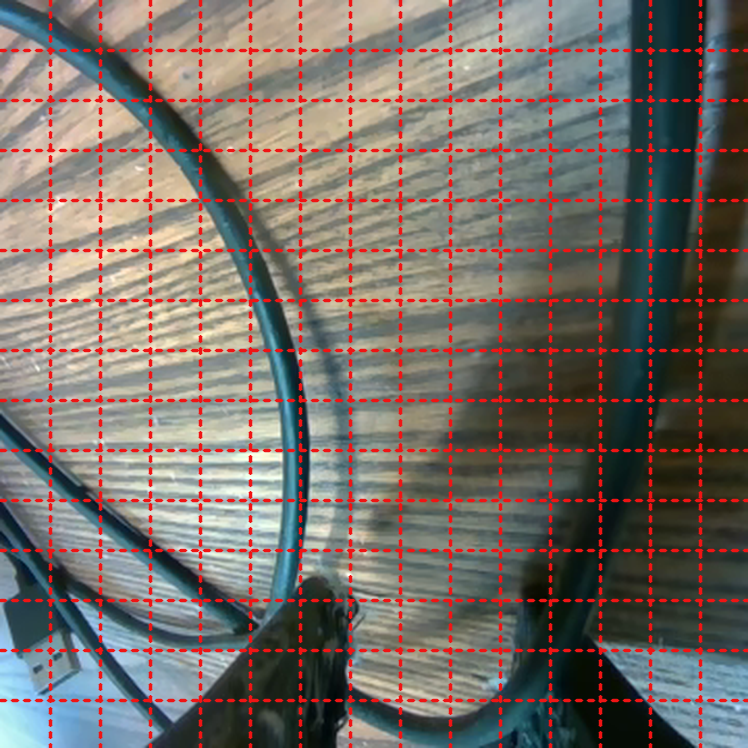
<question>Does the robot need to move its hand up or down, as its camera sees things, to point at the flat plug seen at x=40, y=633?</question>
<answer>down</answer>
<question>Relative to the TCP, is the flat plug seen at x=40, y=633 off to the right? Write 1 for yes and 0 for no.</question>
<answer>0</answer>
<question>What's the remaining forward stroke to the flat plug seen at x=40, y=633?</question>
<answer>about 3.2 in</answer>
